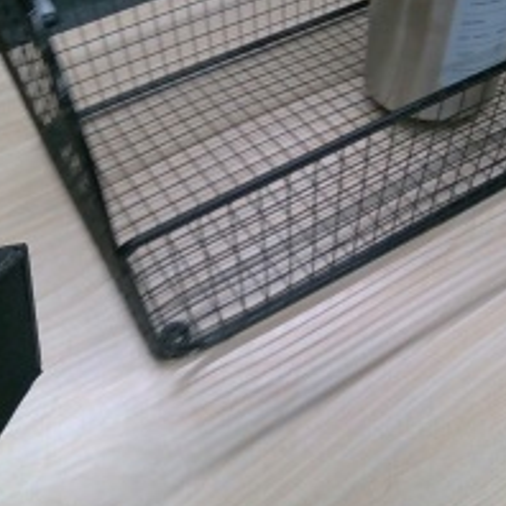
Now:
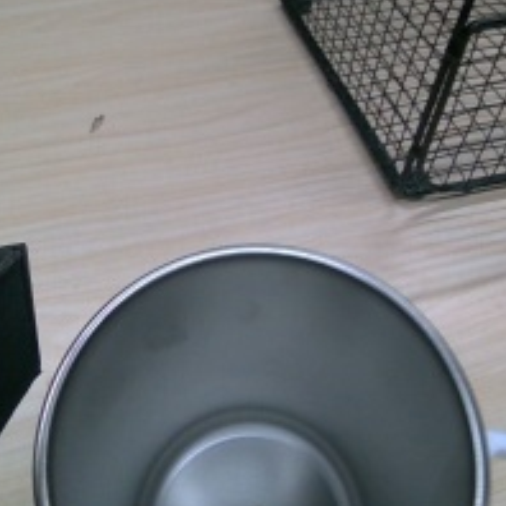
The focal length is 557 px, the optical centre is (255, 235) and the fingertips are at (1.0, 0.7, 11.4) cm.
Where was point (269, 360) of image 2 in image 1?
out of view
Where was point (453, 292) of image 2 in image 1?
[221, 463]
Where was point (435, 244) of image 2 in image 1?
[202, 407]
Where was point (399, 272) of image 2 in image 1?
[165, 454]
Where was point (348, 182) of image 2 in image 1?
[113, 353]
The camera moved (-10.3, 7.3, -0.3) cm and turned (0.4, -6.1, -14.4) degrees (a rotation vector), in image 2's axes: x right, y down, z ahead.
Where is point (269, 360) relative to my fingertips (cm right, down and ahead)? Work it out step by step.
In image 1: out of view, so can't triangulate
Estimated depth ≈ 13.9 cm
Right of the camera = (x − centre x) × depth ÷ focal length = (269 − 255) × 13.9 ÷ 557 = 0.3 cm
Down from the camera = (y − centre y) × depth ÷ focal length = (360 − 235) × 13.9 ÷ 557 = 3.1 cm
Offset = (right, down, depth) − fingertips = (0.3, 3.1, 13.9) − (1.0, 0.7, 11.4) = (-0.7, 2.4, 2.5) cm
Would closing now pinch that exact spot? no
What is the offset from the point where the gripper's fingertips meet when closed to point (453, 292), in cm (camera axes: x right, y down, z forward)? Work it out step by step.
In image 1: (221, 463)
Lens distortion: small
With the camera's turn undone = (221, 463) rotated by (-0.4, 6.1, 14.4) degrees = (224, 458)
Shift in x = 224 − 453 = -229 px
Pixels from centre = 224 − 255 = -31 px
Depth = (focal length × move right − pixels from centre × move ahead) ÷ shift = (557 × (-10.3) − (-31) × (-0.3)) ÷ (-229) = (-5737.1 − 9.3) ÷ (-229) = -5746.4 ÷ (-229) = 25.1 cm
Right of the camera = (x − centre x) × depth ÷ focal length = (453 − 255) × 25.1 ÷ 557 = 8.9 cm
Down from the camera = (y − centre y) × depth ÷ focal length = (292 − 235) × 25.1 ÷ 557 = 2.6 cm
Offset = (right, down, depth) − fingertips = (8.9, 2.6, 25.1) − (1.0, 0.7, 11.4) = (7.9, 1.9, 13.7) cm
Would closing now pinch that exact spot? no
